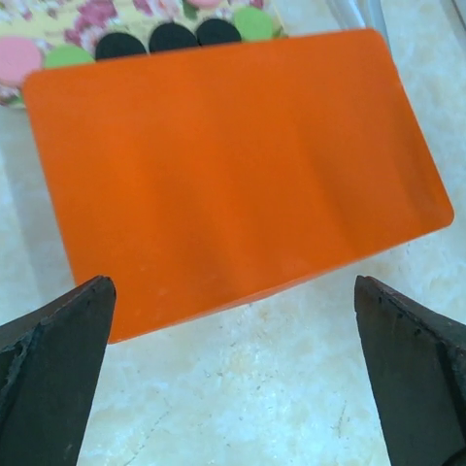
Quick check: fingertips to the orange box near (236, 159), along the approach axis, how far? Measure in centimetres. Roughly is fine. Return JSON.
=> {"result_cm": 17}
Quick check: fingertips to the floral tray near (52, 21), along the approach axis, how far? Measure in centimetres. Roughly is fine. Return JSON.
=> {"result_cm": 30}
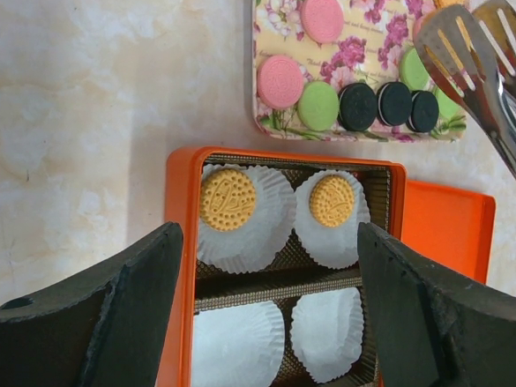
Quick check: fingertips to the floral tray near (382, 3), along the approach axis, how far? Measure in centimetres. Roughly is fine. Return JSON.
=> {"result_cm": 31}
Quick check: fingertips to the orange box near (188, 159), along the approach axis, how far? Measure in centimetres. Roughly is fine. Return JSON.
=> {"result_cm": 9}
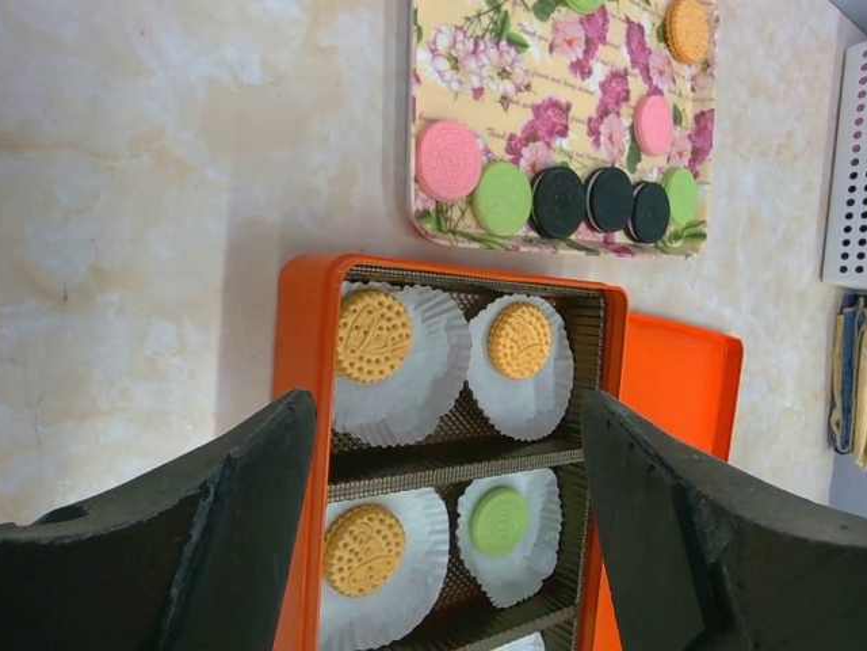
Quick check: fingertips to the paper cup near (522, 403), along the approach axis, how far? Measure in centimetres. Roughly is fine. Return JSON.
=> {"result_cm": 13}
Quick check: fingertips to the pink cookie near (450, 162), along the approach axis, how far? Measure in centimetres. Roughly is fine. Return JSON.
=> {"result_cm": 20}
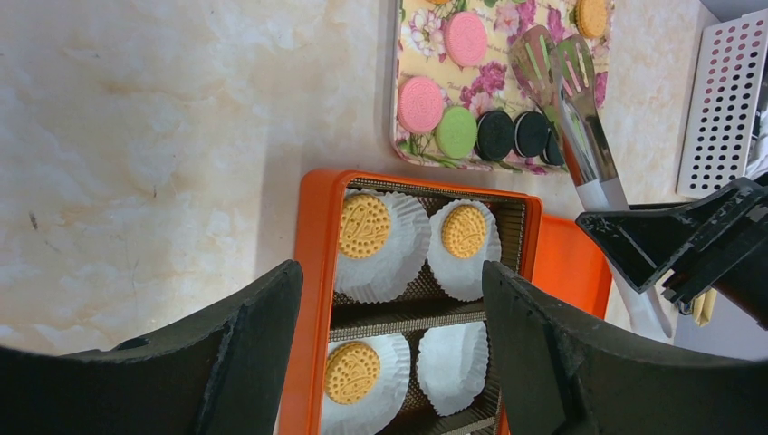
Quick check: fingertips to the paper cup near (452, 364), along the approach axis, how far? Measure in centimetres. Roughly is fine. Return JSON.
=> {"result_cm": 5}
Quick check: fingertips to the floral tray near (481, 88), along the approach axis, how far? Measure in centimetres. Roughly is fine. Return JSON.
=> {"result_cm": 24}
